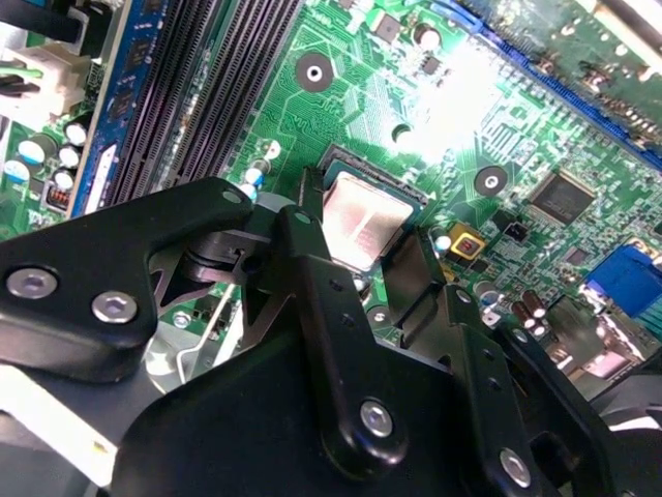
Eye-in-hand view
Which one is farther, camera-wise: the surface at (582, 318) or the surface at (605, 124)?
the surface at (582, 318)

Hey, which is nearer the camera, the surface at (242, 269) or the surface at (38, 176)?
the surface at (242, 269)

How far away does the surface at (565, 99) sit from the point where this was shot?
around 0.132 m

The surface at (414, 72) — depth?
around 0.131 m

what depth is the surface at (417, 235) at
around 0.147 m

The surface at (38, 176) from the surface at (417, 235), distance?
around 0.135 m

